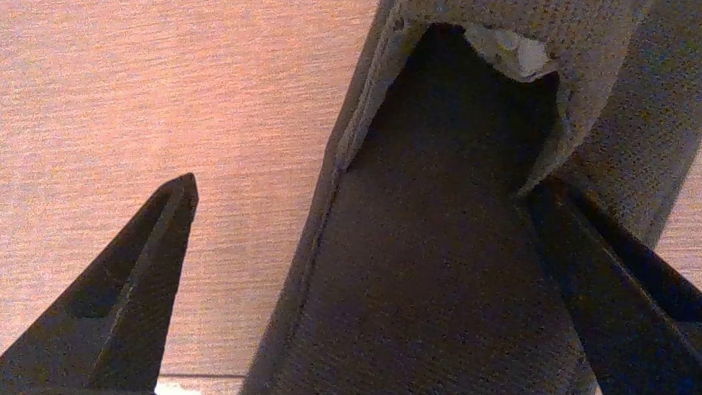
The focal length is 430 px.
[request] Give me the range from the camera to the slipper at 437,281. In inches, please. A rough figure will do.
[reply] It's 4 in away.
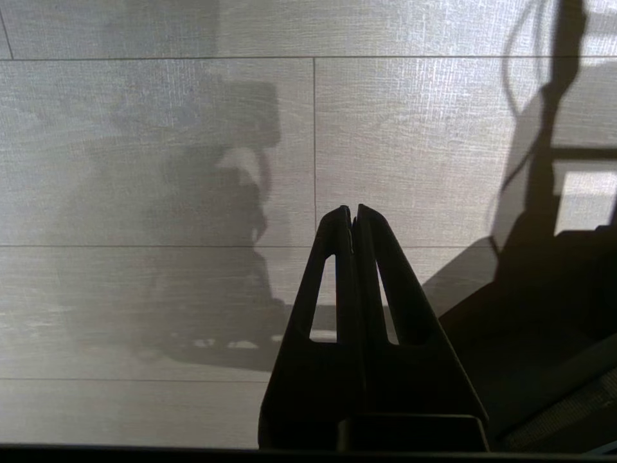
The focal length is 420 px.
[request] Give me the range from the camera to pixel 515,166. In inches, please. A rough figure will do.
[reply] It's 17 in away.
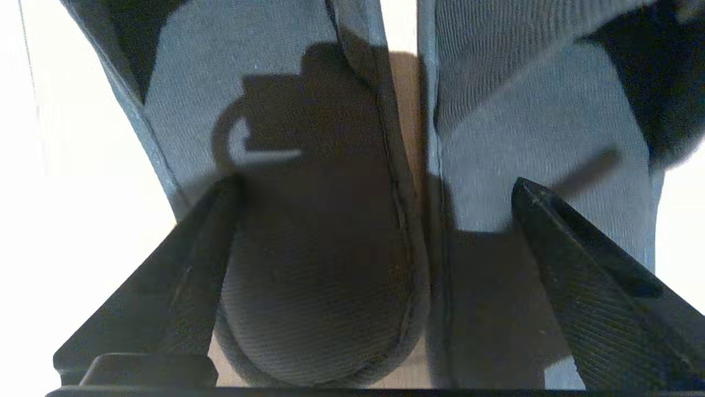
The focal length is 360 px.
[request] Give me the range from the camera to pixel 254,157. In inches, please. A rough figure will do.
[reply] It's 5 in away.
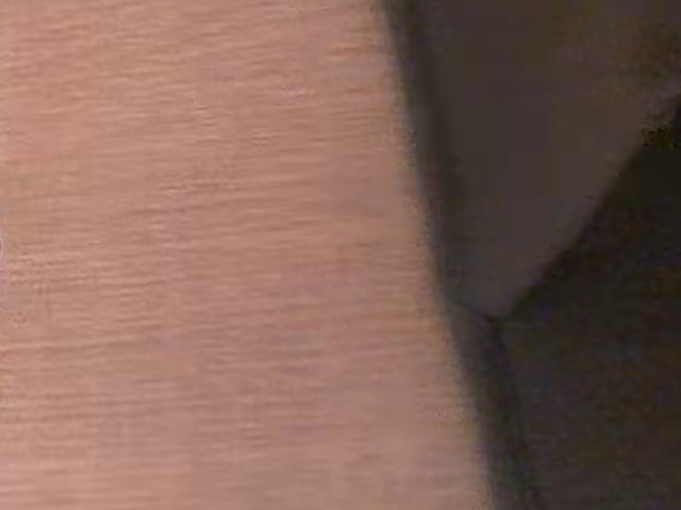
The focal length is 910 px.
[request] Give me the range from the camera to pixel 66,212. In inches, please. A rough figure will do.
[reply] It's 8 in away.
